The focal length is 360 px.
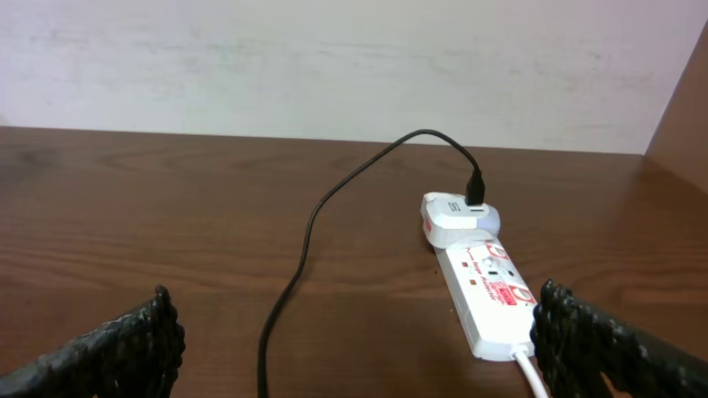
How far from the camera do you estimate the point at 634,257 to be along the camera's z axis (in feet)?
1.247

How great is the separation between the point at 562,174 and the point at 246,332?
504 mm

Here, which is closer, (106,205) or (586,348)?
(586,348)

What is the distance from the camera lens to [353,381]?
248mm

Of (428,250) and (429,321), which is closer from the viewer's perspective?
(429,321)

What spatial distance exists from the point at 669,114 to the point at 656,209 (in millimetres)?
241

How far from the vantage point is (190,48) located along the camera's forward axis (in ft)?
1.740

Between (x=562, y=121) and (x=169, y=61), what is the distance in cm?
64.3

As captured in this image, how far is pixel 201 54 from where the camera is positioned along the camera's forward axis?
536mm

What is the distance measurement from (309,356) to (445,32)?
1.585 ft

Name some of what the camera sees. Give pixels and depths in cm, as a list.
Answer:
- socket (487, 281): 30.0 cm
- pale wall (332, 66): 55.3 cm

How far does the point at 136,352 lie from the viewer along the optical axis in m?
0.078

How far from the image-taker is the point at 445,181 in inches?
19.89

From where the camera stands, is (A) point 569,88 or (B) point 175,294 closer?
(B) point 175,294

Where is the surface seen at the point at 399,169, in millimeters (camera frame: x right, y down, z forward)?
(72, -41, 530)

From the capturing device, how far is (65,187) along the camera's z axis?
17.55 inches

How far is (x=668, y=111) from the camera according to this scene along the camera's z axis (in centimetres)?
59.4

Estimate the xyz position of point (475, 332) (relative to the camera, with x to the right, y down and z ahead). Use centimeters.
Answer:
(9.3, 10.1, 26.8)
